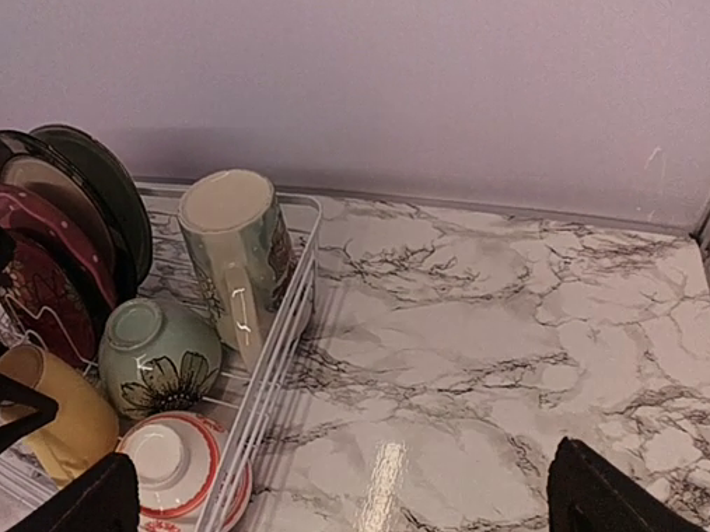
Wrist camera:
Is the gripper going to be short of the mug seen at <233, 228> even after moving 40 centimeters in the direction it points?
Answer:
No
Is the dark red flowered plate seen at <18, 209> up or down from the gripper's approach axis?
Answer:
It's down in the gripper's frame.
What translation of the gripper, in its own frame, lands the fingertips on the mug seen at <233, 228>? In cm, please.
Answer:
You'd move 7.0 centimeters to the left, 4.7 centimeters down and 23.4 centimeters forward.
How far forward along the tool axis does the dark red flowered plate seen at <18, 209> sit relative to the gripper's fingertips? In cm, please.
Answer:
Approx. 28.1 centimeters.
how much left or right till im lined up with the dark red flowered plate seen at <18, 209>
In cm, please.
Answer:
28.2 centimeters to the left, roughly.
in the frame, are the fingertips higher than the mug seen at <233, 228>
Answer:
No.
